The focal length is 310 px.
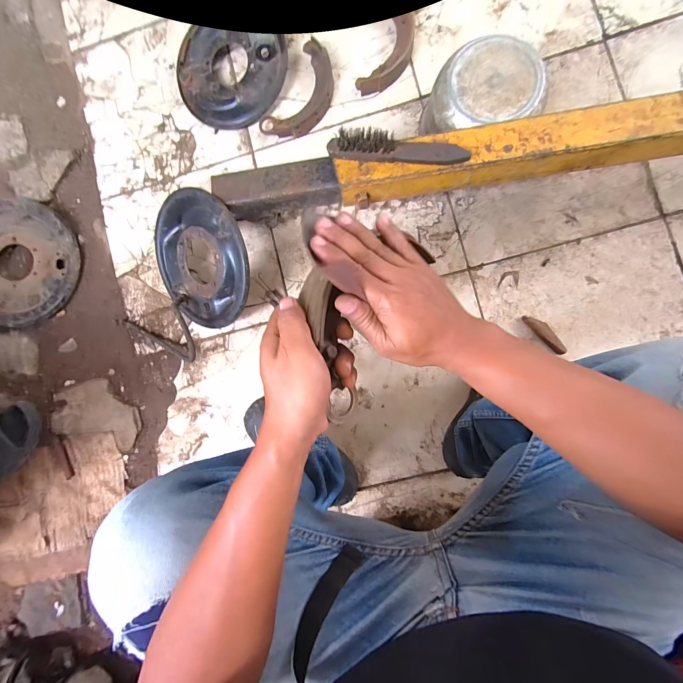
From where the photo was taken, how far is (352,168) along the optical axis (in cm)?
54.3

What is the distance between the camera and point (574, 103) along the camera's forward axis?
2.169 ft

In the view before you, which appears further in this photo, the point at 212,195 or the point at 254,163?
the point at 254,163

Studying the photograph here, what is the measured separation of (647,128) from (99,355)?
1.168 meters

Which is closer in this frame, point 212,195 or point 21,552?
point 212,195

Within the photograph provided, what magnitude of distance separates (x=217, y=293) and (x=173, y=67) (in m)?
0.586

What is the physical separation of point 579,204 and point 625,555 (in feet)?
2.145

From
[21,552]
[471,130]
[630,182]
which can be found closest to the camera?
[471,130]

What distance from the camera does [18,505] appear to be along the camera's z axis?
2.432ft

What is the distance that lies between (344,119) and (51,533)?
1.160m

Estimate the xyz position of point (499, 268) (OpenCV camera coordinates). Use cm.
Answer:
(34.0, -15.7, 67.7)

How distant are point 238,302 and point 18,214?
0.626 metres

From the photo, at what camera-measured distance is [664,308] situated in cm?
63.5

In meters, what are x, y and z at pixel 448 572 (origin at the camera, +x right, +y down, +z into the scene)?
(0.106, 0.230, 0.313)

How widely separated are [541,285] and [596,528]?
52.1cm

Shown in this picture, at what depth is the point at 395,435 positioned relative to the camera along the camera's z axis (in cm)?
68.1

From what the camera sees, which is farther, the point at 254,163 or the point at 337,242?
the point at 254,163

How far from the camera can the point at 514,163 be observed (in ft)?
1.716

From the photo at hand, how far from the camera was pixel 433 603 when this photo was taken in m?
0.302

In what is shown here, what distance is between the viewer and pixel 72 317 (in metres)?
0.777

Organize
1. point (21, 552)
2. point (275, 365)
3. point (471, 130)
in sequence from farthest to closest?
1. point (21, 552)
2. point (471, 130)
3. point (275, 365)

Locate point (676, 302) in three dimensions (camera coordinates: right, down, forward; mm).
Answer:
(675, -78, 634)

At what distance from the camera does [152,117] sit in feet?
2.493
